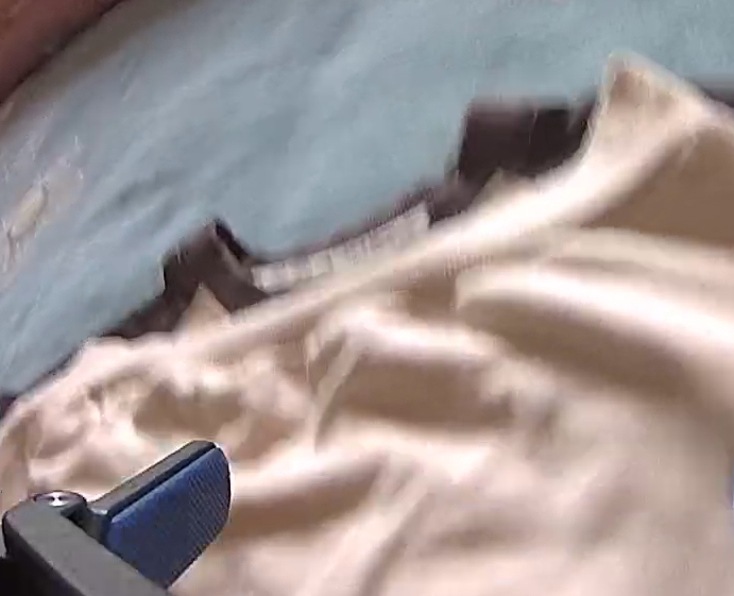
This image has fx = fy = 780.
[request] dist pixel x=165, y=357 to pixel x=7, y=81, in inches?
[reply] 43.4 inches
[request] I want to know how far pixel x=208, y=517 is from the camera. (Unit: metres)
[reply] 0.129 metres
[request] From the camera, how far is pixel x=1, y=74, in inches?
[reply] 46.9 inches
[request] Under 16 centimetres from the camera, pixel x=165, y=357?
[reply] No
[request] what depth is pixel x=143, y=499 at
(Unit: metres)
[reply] 0.110 metres
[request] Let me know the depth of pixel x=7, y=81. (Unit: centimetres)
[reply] 118.9 centimetres
